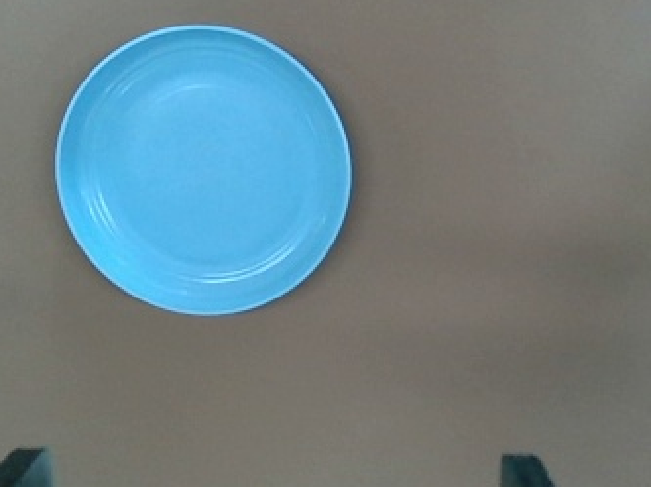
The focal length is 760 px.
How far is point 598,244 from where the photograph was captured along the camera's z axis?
0.551 m

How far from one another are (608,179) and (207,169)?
0.285m

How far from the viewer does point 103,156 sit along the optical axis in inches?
20.81

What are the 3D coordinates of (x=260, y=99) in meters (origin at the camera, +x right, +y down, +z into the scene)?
(-0.045, -0.100, 0.521)

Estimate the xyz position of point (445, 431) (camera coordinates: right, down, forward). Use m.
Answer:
(0.091, 0.142, 0.588)

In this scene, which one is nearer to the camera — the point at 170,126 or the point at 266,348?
the point at 170,126

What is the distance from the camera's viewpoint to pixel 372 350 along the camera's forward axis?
571 mm

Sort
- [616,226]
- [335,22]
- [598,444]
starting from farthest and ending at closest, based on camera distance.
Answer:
1. [598,444]
2. [616,226]
3. [335,22]

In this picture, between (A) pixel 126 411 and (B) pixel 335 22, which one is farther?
(A) pixel 126 411

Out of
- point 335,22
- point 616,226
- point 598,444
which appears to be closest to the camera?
point 335,22

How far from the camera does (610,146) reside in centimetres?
53.3

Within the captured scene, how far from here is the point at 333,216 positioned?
531 mm

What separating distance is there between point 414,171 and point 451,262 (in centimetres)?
7.2

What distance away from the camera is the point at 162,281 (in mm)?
549

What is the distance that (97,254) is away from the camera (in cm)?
53.6

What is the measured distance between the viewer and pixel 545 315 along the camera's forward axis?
0.564 meters

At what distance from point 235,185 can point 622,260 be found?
11.26 inches

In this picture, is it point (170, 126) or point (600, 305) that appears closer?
point (170, 126)

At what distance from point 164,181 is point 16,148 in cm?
10.6

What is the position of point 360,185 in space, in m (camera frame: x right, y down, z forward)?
(0.025, -0.042, 0.540)

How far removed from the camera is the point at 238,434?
0.588 metres

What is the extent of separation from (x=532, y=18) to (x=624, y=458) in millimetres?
343

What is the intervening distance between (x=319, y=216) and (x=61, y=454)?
0.272 metres
